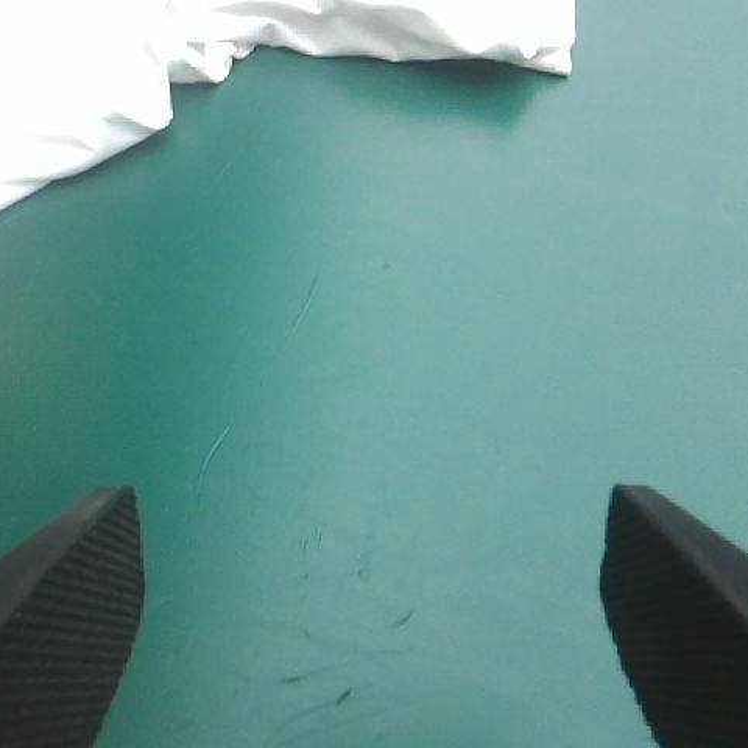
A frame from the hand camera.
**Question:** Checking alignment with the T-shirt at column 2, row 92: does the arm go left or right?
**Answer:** left

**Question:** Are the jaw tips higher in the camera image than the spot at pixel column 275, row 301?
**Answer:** no

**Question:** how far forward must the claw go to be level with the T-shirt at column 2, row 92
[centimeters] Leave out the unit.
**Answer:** 30.6

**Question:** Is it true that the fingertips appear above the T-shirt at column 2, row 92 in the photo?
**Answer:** no

